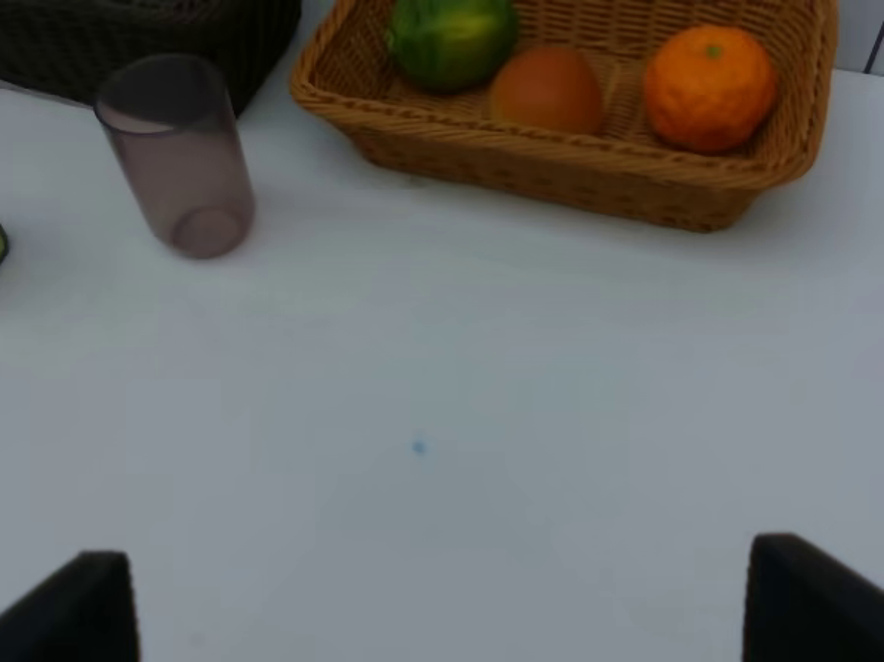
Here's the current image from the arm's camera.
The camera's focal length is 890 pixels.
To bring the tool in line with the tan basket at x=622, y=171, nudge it right.
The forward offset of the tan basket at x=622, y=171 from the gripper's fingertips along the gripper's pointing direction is 38.1 centimeters.
